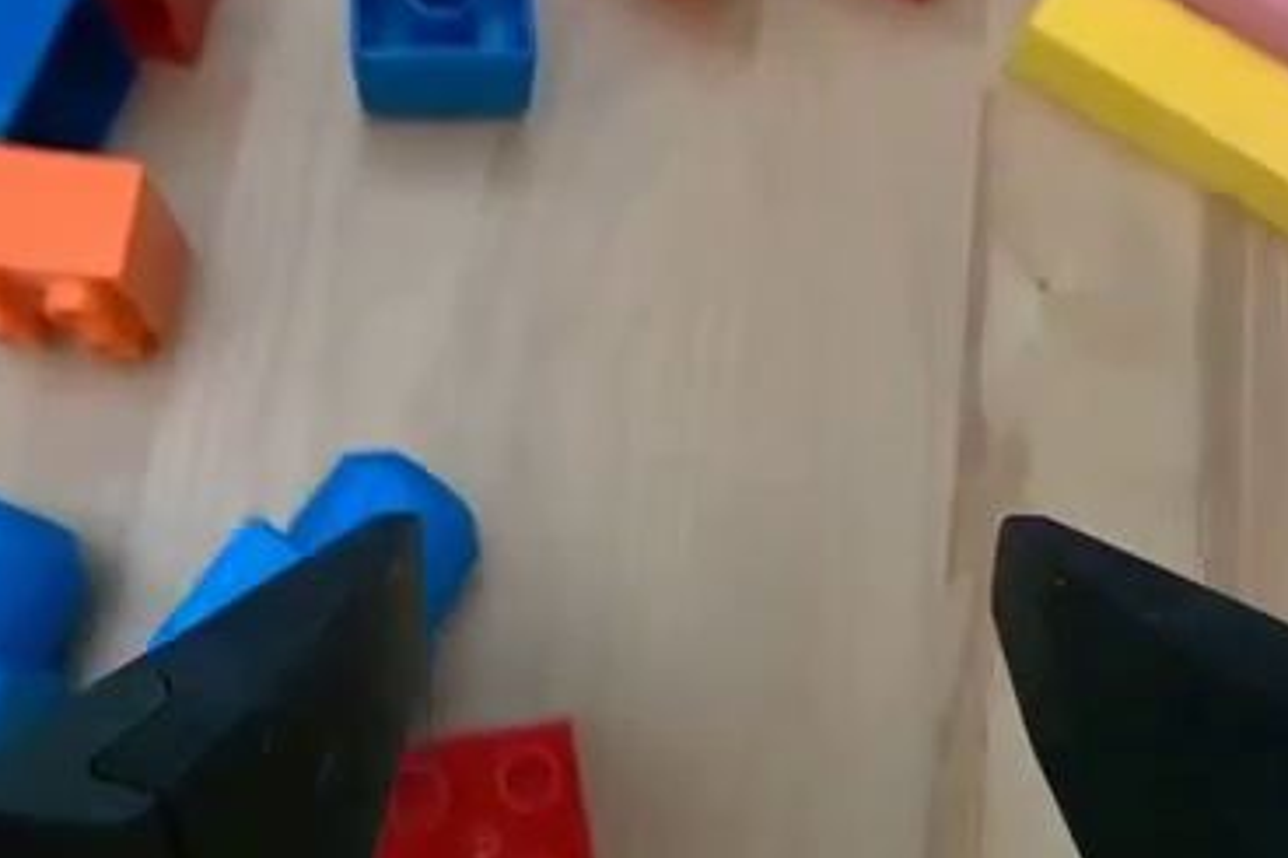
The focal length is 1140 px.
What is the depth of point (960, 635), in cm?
19.9
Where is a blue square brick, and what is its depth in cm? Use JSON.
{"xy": [439, 5], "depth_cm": 20.8}
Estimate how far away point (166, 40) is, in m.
0.204
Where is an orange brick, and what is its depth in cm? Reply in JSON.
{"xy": [50, 246], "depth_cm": 16.8}
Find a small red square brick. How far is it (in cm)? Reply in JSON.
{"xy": [491, 845], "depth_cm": 16.2}
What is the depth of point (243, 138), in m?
0.210
